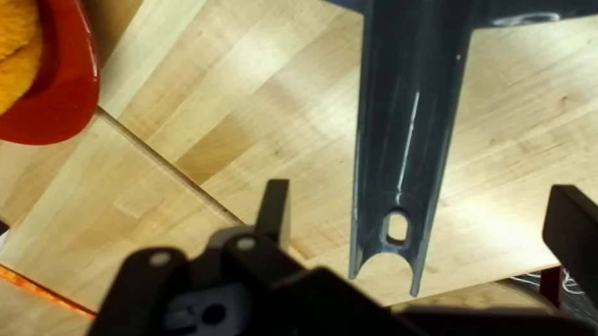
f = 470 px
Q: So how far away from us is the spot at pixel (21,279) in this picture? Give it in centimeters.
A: 70.4 cm
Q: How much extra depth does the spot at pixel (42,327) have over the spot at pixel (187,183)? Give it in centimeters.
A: 49.6 cm
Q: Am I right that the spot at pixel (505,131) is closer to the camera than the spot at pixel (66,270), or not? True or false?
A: true
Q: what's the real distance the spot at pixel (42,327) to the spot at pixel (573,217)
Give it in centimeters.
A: 94.8 cm
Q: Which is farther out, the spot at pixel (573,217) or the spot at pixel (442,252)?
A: the spot at pixel (442,252)
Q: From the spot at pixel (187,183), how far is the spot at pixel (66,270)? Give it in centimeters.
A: 33.2 cm
